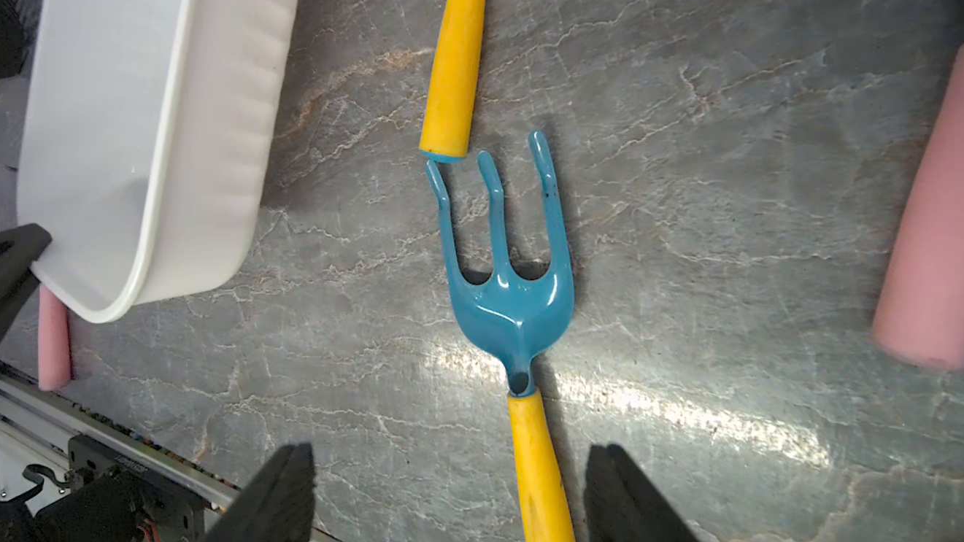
### If only the right half of the picture were kept, would the pink handle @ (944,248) be cropped out?
(A) no (B) yes
A

### Want the pink handle closer to the image centre? Push it from which side, left or right?
(A) left (B) right
B

